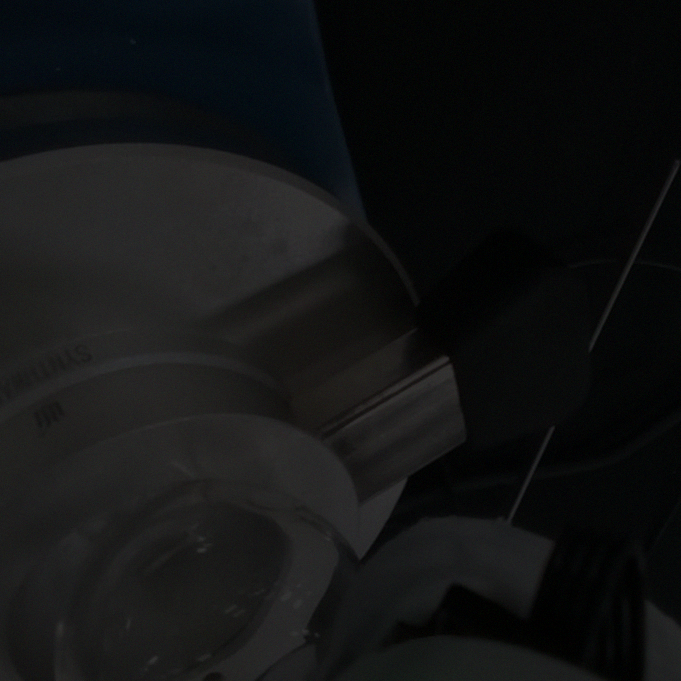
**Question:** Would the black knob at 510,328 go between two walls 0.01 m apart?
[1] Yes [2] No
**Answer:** [2] No

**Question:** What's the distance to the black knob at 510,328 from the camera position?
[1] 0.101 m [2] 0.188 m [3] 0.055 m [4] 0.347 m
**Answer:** [2] 0.188 m

